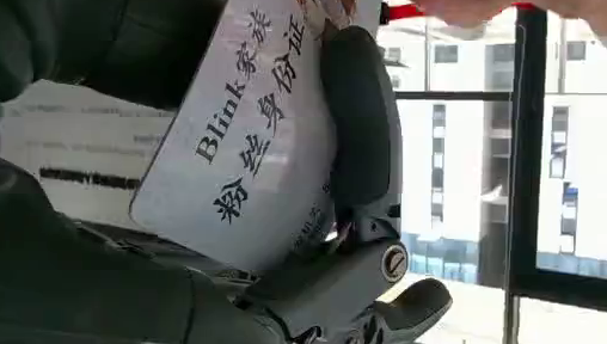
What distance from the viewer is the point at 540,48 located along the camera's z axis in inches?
115.05

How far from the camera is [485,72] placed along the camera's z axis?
323.0 cm

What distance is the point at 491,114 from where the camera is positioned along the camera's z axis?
3238 mm

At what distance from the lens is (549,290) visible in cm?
306.9

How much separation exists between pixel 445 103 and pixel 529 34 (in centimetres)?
71.2

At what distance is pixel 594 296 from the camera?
9.521ft

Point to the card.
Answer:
(258, 106)

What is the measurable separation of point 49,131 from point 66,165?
29.2cm

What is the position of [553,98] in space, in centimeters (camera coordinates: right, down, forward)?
(152.8, -45.0, 299.7)

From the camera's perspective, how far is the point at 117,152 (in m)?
3.542

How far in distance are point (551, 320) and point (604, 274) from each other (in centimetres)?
46.0

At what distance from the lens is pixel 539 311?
316.1cm

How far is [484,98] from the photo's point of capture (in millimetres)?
3253

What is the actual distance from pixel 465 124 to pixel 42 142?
3066 millimetres

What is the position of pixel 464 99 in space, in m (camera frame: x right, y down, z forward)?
(1.069, -0.482, 3.332)
